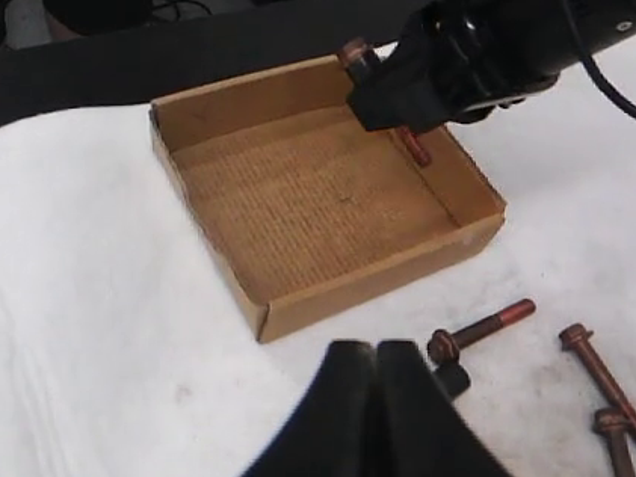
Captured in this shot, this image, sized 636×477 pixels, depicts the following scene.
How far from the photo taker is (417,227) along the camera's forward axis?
1.499 ft

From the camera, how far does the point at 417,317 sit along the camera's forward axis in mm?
420

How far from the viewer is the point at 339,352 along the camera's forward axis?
0.111 m

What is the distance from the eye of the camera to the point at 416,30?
313mm

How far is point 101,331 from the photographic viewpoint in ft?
1.266

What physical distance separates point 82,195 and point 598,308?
1.010 feet

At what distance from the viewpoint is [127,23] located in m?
1.063

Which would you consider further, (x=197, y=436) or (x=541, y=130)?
(x=541, y=130)

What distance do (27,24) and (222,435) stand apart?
125.3cm

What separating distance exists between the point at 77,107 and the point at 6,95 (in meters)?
0.043

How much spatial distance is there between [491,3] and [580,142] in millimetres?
264

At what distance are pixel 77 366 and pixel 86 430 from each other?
3.3cm

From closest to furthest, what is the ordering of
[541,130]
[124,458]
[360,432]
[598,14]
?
[360,432] → [598,14] → [124,458] → [541,130]

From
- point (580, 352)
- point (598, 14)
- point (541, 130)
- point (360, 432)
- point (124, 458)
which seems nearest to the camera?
point (360, 432)

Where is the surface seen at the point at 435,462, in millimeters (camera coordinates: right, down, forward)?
(13, 24, 82)

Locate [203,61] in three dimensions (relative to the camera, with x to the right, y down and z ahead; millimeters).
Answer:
(-80, -123, 516)

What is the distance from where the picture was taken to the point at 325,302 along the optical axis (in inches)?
15.37

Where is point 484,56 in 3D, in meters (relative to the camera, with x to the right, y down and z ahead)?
(0.068, -0.074, 0.298)

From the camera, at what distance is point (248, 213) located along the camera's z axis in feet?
1.456

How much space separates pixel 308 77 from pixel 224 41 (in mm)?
89

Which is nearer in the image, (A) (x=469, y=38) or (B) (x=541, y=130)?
(A) (x=469, y=38)

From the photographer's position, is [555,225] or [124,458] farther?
[555,225]

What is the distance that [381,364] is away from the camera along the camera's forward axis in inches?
4.15
